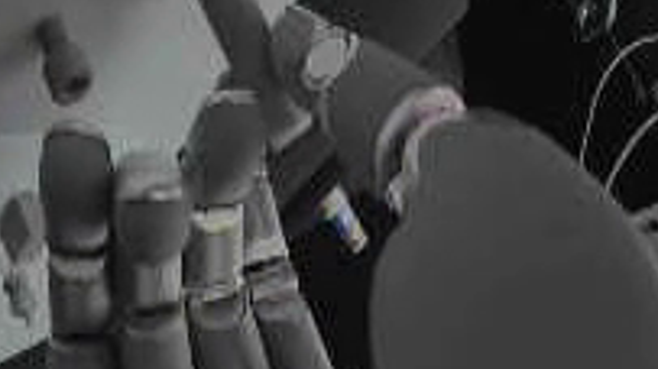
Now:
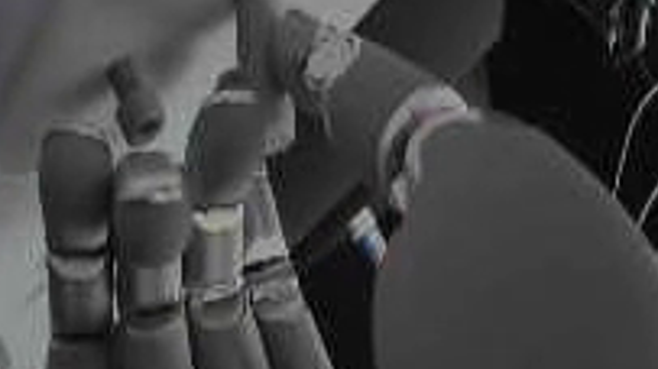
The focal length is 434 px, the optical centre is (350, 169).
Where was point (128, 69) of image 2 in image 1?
[56, 27]
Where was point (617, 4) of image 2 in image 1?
out of view
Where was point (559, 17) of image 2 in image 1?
out of view
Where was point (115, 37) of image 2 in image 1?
out of view
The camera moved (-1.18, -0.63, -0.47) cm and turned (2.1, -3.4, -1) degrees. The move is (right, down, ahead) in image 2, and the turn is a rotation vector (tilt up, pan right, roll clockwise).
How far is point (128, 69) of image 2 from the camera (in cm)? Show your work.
In image 1: (56, 27)
Lens distortion: too large to triangulate
Depth by eye ≈ 11.7 cm
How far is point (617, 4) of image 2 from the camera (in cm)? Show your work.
In image 1: out of view, so can't triangulate
Depth by eye ≈ 102.6 cm
